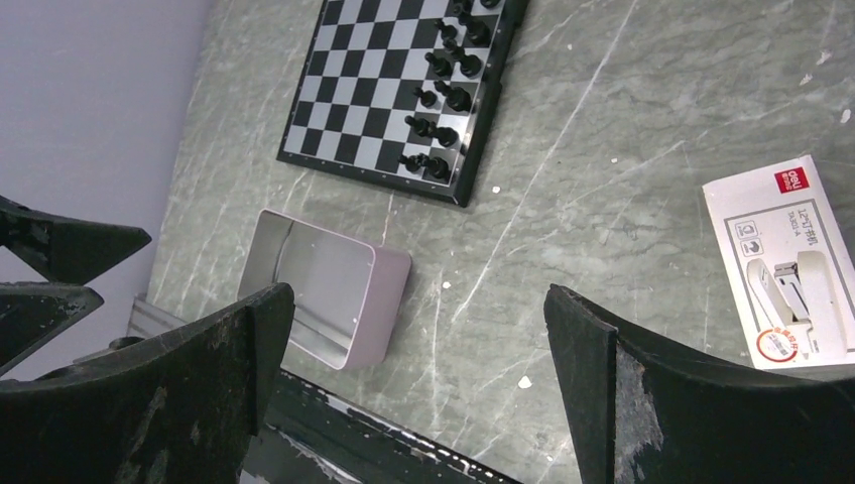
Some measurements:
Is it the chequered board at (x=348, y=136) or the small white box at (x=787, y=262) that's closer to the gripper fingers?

The small white box is nearer.

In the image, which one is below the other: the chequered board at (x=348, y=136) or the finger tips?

In the image, the finger tips are below the chequered board at (x=348, y=136).

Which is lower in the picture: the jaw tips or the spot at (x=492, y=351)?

In the picture, the spot at (x=492, y=351) appears lower than the jaw tips.

